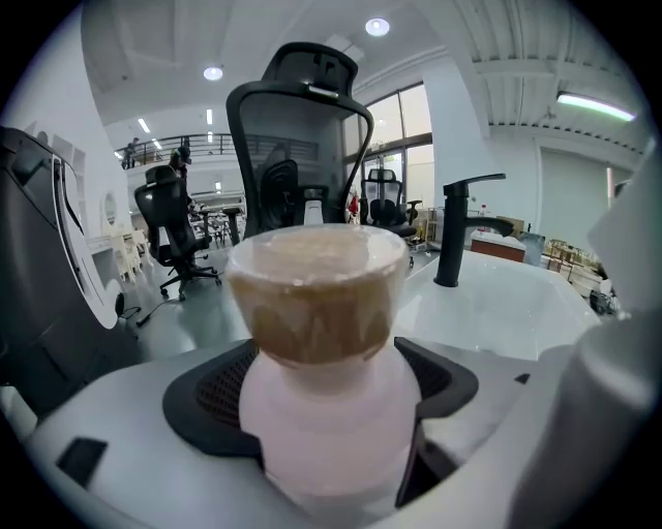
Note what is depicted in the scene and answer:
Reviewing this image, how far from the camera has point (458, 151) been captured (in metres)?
2.38

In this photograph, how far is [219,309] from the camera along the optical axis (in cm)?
107.6

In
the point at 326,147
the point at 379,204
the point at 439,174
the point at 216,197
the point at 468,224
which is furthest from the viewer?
the point at 216,197

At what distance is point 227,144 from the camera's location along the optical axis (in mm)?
3809

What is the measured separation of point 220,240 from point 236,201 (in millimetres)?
1774

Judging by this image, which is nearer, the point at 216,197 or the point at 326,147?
the point at 326,147

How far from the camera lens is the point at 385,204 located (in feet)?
5.80

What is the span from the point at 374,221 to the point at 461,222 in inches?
68.55

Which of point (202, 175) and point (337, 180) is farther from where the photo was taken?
point (202, 175)

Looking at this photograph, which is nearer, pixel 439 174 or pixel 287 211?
pixel 287 211

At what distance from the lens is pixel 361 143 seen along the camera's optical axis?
1.685 ft

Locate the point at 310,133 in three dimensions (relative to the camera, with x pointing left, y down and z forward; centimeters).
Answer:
(6.1, -43.1, 42.5)

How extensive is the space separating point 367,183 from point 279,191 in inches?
61.82

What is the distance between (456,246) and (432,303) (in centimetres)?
11.1

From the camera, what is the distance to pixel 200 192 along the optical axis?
4007mm

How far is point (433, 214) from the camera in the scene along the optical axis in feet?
10.18

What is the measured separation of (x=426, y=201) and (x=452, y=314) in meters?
4.47

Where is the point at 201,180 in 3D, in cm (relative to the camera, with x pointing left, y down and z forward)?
(411.6, -272.9, 384.5)

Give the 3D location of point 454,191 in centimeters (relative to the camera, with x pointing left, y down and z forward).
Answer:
(-19.8, -11.6, 19.6)

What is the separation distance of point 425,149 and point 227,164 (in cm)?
585.1

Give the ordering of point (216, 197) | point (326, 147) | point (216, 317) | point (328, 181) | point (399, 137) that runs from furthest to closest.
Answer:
point (216, 197)
point (399, 137)
point (216, 317)
point (328, 181)
point (326, 147)

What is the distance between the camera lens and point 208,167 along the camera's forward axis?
148.71 inches

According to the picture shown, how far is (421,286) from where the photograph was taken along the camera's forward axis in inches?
9.84
